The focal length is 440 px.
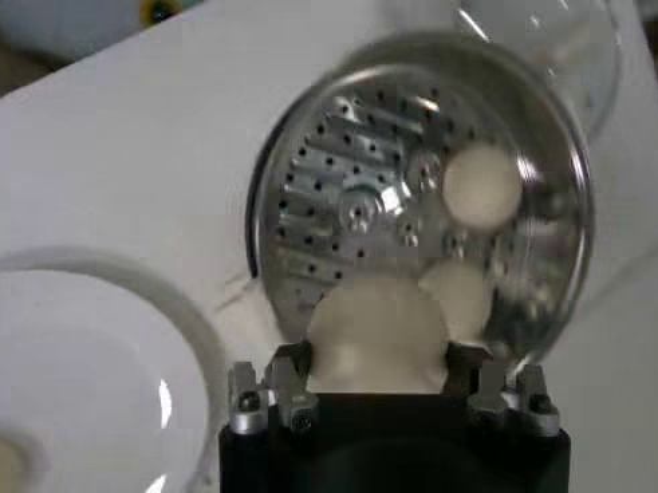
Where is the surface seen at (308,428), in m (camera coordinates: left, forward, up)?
(0.007, 0.146, -0.060)

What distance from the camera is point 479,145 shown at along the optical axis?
15.58 inches

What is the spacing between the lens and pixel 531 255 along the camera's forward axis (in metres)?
0.418

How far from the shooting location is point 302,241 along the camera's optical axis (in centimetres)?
36.7

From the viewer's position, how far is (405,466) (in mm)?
125

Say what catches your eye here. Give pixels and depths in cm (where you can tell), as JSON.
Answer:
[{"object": "baozi", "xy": [379, 335]}, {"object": "tray", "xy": [367, 174], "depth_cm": 37.7}]

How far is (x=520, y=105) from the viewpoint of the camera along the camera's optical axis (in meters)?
0.371

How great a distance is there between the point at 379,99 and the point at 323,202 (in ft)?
0.334

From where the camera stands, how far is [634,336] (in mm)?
558

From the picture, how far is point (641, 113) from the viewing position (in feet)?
2.127

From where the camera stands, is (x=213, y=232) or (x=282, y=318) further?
(x=213, y=232)

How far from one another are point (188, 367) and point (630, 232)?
67.8 centimetres

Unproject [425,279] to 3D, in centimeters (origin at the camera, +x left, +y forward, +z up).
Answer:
(-8.7, 39.0, -2.9)

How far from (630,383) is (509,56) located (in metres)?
0.420

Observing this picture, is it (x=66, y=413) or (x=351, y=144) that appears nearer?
(x=351, y=144)

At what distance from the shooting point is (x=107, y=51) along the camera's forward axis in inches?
17.73

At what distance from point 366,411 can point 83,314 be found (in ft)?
1.303

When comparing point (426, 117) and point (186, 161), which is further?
point (186, 161)
